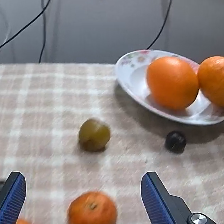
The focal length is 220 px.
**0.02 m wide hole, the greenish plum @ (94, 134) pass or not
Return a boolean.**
false

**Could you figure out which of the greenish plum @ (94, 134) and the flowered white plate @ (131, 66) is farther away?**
The flowered white plate is the farther one.

